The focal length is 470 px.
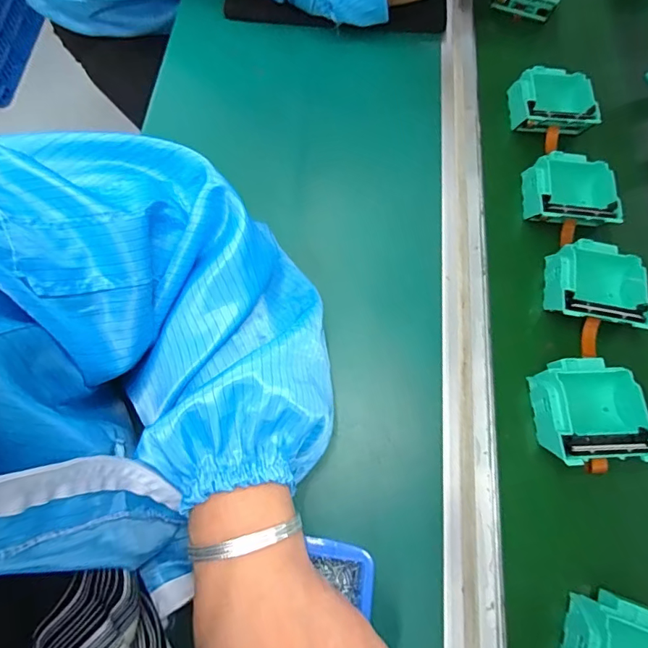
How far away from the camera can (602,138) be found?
0.467 m

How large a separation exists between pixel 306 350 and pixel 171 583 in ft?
0.553

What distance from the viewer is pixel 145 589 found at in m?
0.301

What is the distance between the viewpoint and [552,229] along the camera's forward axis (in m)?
0.429

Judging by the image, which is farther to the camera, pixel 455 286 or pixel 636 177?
pixel 636 177

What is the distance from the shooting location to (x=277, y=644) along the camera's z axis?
0.803ft

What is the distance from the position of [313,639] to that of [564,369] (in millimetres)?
254

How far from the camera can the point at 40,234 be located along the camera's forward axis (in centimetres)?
24.1

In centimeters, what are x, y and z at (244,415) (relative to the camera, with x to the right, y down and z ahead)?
(-4.4, 5.1, 26.6)

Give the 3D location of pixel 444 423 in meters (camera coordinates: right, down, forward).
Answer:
(0.096, 0.078, 0.365)

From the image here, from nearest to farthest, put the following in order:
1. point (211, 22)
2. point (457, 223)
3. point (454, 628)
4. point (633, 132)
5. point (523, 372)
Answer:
point (454, 628) < point (523, 372) < point (457, 223) < point (633, 132) < point (211, 22)

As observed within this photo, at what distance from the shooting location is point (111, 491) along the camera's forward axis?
25.8 centimetres

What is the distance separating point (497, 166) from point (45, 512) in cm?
46.0

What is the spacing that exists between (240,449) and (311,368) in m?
0.066

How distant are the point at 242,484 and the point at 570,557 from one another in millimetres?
252

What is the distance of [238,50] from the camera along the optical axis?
1.745ft

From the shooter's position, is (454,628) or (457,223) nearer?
(454,628)

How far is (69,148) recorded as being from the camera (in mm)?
303

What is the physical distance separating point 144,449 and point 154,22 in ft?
2.171

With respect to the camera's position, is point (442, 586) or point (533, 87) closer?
point (442, 586)

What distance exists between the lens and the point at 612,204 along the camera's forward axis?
1.317 ft

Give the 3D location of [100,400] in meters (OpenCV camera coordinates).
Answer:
(-0.142, 0.048, 0.309)

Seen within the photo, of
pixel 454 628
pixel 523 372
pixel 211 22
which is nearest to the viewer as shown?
pixel 454 628
